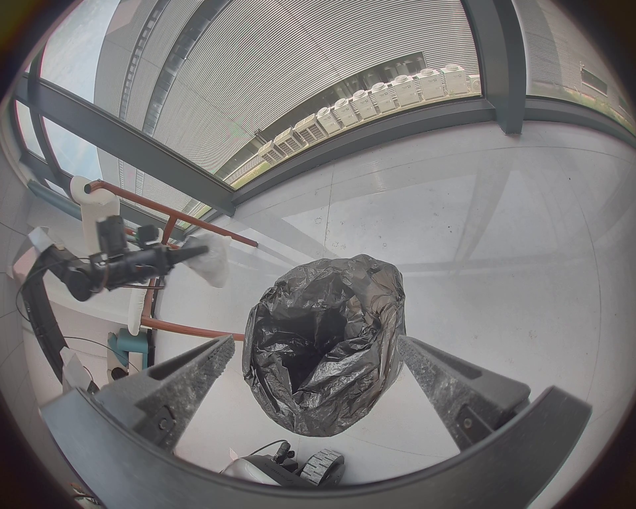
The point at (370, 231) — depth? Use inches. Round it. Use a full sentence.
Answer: The point at (370, 231) lies at roughly 19 inches from the camera.
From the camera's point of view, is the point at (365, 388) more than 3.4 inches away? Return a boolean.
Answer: true
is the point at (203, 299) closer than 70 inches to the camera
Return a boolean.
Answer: true
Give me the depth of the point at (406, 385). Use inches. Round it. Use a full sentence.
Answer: The estimated depth of the point at (406, 385) from the camera is 12 inches.
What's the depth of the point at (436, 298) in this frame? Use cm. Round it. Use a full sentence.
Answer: The point at (436, 298) has a depth from the camera of 33 centimetres.
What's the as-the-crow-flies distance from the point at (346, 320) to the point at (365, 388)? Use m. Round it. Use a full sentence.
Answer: The point at (365, 388) lies at a distance from the point at (346, 320) of about 0.08 metres.
